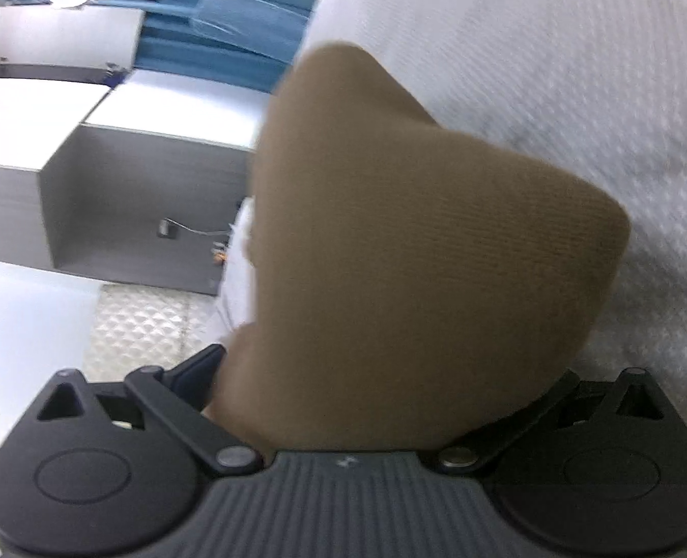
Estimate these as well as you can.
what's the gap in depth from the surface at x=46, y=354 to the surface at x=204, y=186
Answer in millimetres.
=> 489 mm
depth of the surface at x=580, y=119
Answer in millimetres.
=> 103 mm
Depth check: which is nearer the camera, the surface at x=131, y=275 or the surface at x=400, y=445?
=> The surface at x=400, y=445
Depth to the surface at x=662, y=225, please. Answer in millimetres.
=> 76 mm
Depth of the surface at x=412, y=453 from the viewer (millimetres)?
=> 62 mm
